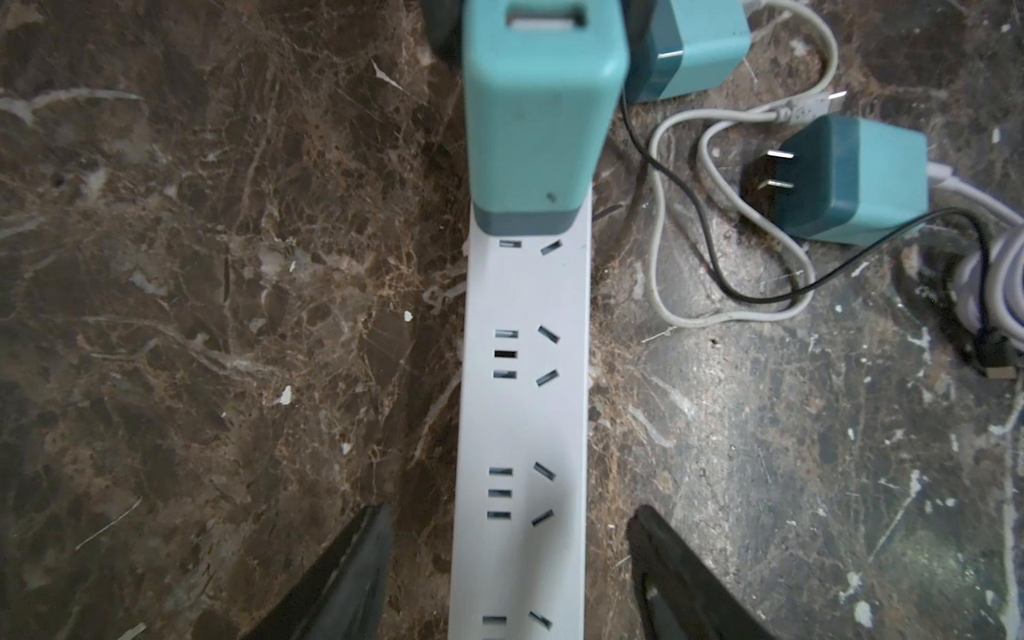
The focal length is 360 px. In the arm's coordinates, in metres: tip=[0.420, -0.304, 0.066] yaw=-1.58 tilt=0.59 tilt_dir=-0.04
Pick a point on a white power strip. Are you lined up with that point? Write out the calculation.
White power strip: at (520, 481)
Where the gripper would land: (506, 494)
Offset right in the picture ≈ 0.004 m
Offset up in the picture ≈ 0.003 m
Picture right, in the arm's axes = (cos(yaw), sin(yaw)) = (cos(-1.58), sin(-1.58)) = (-0.009, -1.000)
Picture up, in the arm's axes = (-sin(yaw), cos(yaw)) = (1.000, -0.009)
Move = offset right · picture right + offset up · picture up = 0.004 · (-0.009, -1.000) + 0.003 · (1.000, -0.009) = (0.003, -0.004) m
New position = tip + move = (0.420, -0.304) + (0.003, -0.004) = (0.423, -0.308) m
Length of the move = √(0.003² + (-0.004)²) = 0.005 m
Lined up (within 0.02 m)? 0.005 < 0.02, so yes
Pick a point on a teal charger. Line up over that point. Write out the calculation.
Teal charger: at (545, 52)
Where the gripper would land: (506, 494)
Offset right in the picture ≈ 0.004 m
Offset up in the picture ≈ 0.081 m
Picture right, in the arm's axes = (cos(yaw), sin(yaw)) = (cos(-1.58), sin(-1.58)) = (-0.009, -1.000)
Picture up, in the arm's axes = (-sin(yaw), cos(yaw)) = (1.000, -0.009)
Move = offset right · picture right + offset up · picture up = 0.004 · (-0.009, -1.000) + 0.081 · (1.000, -0.009) = (0.081, -0.005) m
New position = tip + move = (0.420, -0.304) + (0.081, -0.005) = (0.501, -0.309) m
Length of the move = √(0.081² + (-0.005)²) = 0.081 m
Lined up before the move (within 0.02 m)? 0.081 ≥ 0.02, so no
